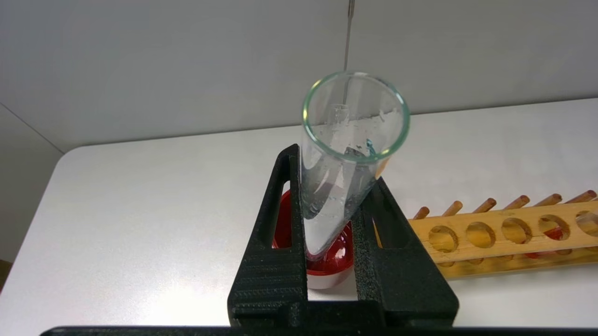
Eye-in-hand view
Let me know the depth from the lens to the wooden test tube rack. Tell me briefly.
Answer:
Estimated at 9.5 in.
